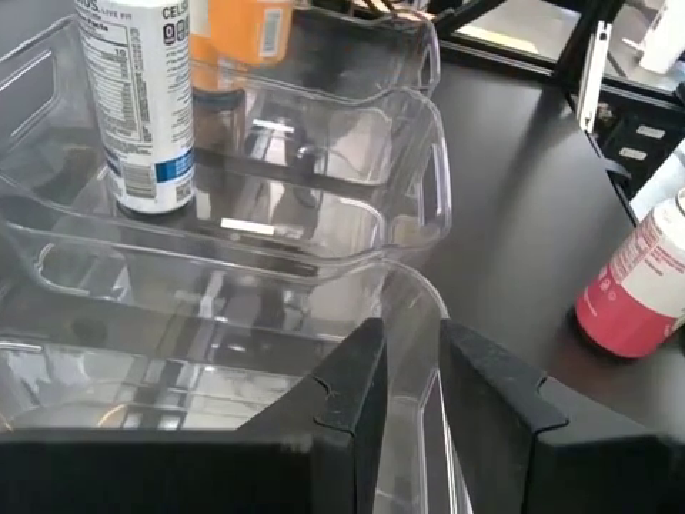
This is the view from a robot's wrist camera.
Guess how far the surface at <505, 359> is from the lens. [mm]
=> Depth: 80 mm.
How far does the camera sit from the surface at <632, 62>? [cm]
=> Maybe 342 cm.
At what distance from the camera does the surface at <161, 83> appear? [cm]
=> Roughly 27 cm from the viewpoint.
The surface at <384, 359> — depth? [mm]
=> About 89 mm from the camera.
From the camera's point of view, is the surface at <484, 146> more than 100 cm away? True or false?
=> False.
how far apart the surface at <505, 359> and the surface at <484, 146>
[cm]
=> Close to 46 cm.
